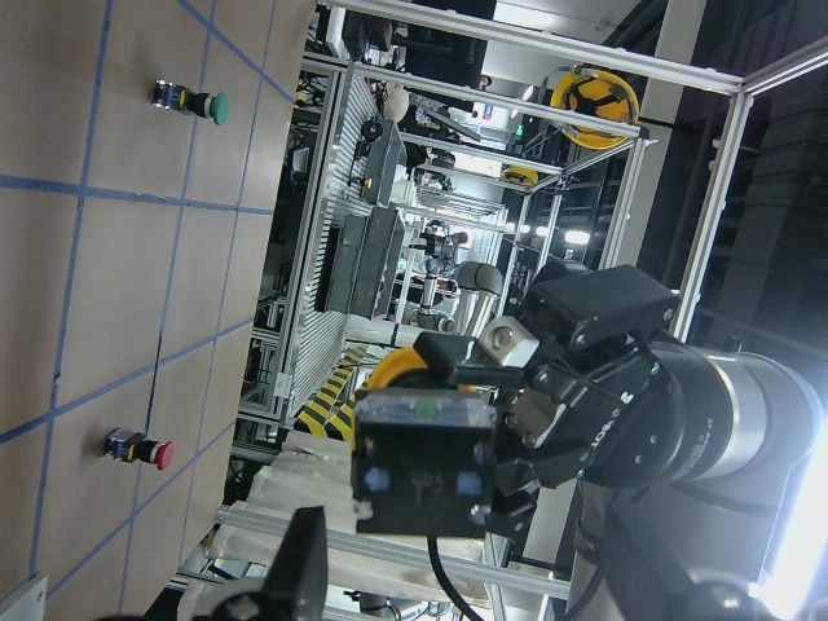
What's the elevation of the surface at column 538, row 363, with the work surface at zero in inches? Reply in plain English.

It's 16.0in up.

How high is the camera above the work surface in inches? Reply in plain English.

It's 14.1in up.

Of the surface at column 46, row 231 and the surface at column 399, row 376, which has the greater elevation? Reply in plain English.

It's the surface at column 399, row 376.

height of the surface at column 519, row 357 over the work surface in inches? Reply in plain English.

It's 15.7in up.

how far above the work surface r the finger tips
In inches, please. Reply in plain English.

The tips are 15.1in up.

